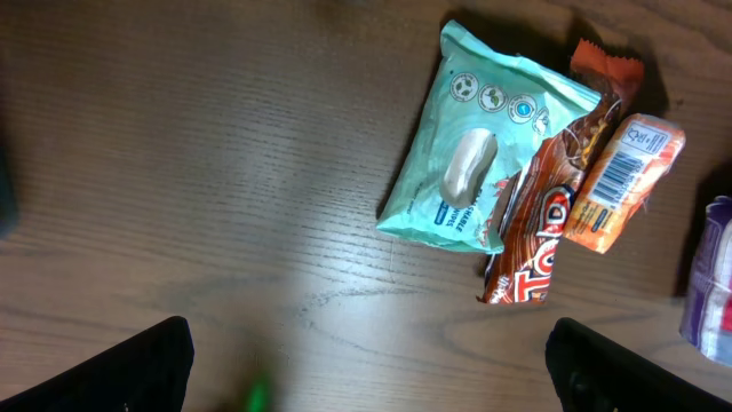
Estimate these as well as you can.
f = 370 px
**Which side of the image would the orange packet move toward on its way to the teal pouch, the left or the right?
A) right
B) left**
B)

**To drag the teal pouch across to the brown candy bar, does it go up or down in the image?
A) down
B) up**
A)

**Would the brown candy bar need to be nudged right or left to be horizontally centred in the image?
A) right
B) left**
B)

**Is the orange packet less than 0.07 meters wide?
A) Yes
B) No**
A)

